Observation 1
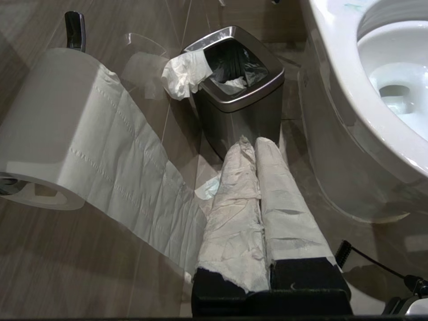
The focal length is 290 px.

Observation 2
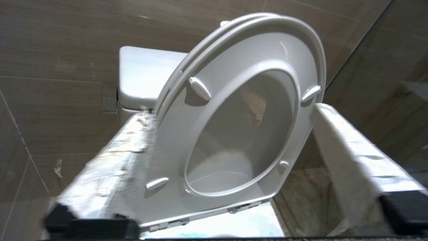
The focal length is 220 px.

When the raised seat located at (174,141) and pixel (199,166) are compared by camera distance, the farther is pixel (199,166).
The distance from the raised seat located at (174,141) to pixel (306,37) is 25.7 centimetres.
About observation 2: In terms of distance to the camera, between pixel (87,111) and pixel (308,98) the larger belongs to pixel (87,111).
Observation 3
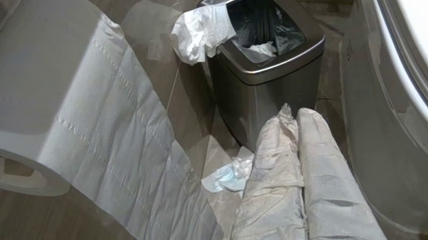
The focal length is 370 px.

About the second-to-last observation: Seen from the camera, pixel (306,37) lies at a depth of 31.8 centimetres.
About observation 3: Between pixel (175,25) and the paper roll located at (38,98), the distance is 45.4 centimetres.
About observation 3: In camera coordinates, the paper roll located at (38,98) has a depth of 19.0 centimetres.
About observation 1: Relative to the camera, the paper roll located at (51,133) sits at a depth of 18.4 centimetres.
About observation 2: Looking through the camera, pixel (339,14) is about 66.8 centimetres away.
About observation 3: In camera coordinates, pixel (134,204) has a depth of 27.3 centimetres.
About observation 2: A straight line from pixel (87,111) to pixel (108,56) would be 20.8 centimetres long.
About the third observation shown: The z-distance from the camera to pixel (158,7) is 55.7 centimetres.
